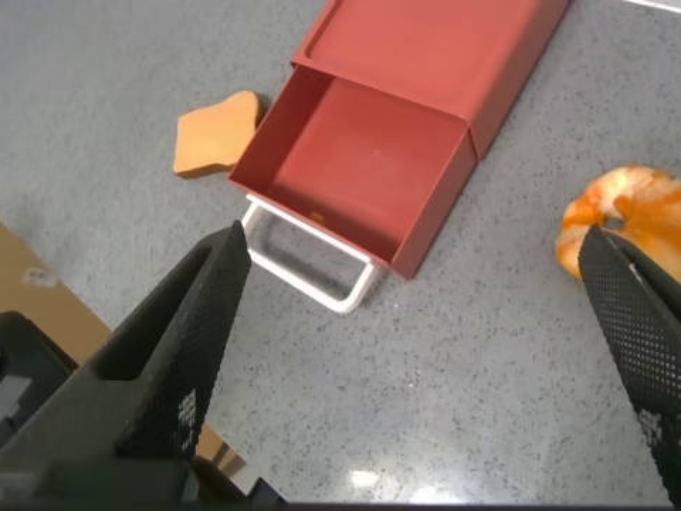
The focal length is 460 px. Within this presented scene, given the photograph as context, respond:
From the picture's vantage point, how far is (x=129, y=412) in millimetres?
72

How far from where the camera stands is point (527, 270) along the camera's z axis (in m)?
0.380

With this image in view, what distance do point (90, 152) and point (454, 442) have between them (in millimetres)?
598

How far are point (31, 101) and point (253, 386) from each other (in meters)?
0.611

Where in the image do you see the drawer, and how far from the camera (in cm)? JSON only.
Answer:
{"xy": [397, 114], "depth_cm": 46.6}

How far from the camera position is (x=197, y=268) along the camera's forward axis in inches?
4.08

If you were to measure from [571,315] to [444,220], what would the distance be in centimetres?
13.7

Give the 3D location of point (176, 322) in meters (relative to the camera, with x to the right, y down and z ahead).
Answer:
(-0.031, 0.013, 0.089)

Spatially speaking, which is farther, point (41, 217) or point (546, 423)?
point (41, 217)

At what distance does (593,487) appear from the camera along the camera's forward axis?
0.317 m

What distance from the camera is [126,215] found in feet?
1.939

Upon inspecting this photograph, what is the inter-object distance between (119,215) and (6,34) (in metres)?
0.511

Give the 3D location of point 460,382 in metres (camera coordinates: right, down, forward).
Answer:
(0.101, 0.106, 0.376)

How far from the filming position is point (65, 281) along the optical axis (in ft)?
1.964

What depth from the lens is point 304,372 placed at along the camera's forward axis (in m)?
0.435

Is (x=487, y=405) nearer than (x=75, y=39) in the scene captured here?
Yes

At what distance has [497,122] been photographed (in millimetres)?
405

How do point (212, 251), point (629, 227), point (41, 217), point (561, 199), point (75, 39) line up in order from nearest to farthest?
point (212, 251), point (629, 227), point (561, 199), point (41, 217), point (75, 39)
